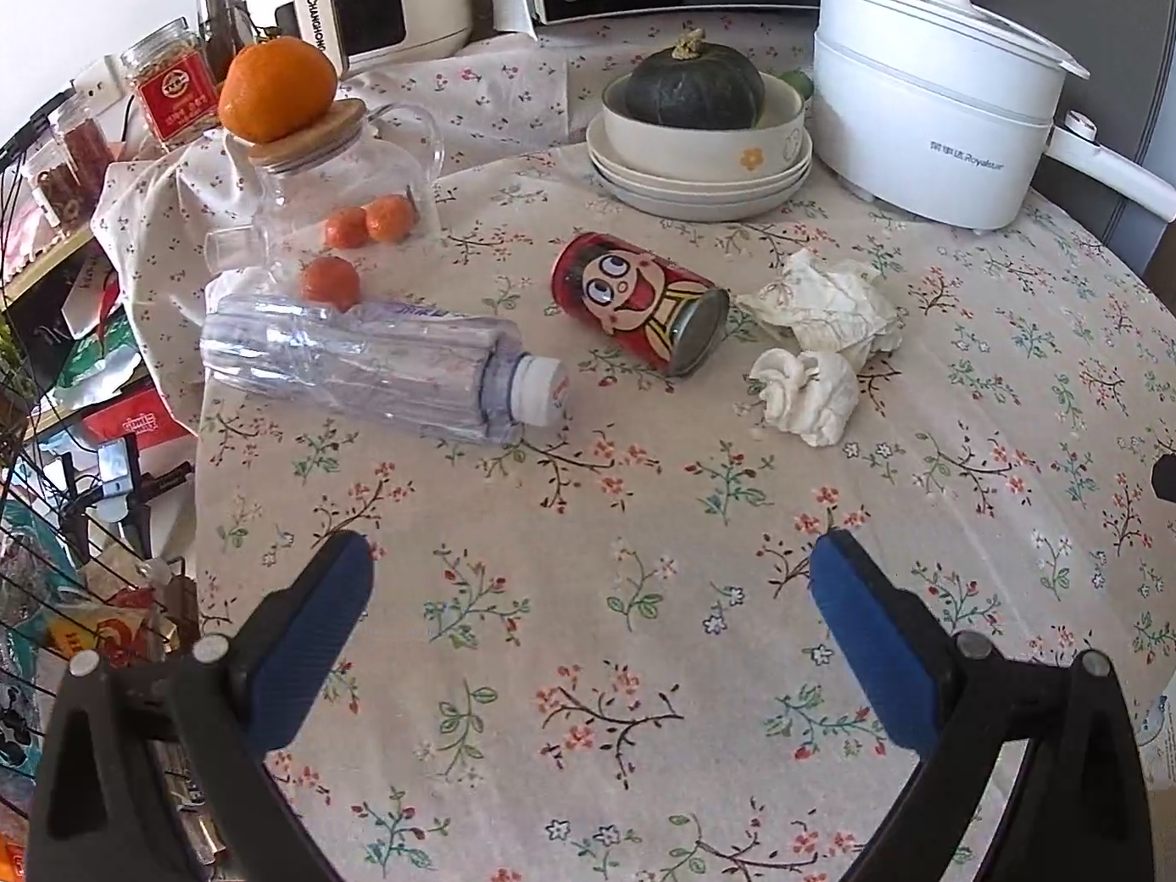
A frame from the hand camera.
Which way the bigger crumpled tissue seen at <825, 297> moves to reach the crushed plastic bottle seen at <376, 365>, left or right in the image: left.
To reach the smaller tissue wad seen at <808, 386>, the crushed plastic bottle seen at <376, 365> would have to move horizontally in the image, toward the right.
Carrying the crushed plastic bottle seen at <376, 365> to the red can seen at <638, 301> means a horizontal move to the right in the frame.
